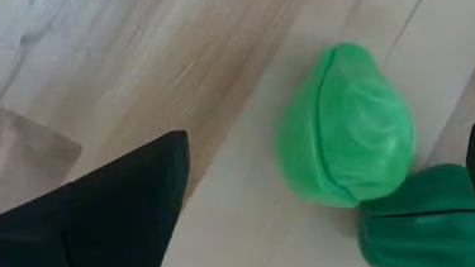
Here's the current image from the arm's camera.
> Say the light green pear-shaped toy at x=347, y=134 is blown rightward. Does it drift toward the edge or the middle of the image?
The edge
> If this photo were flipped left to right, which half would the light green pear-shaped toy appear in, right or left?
Left
